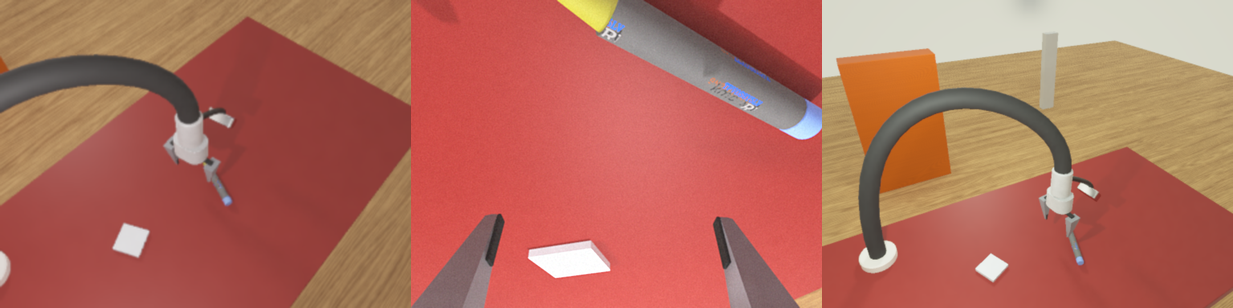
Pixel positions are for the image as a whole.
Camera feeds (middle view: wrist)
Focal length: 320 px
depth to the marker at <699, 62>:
11.5 centimetres
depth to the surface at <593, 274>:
34.6 centimetres
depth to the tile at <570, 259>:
28.8 centimetres
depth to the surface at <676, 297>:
43.2 centimetres
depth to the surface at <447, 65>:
13.1 centimetres
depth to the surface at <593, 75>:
13.8 centimetres
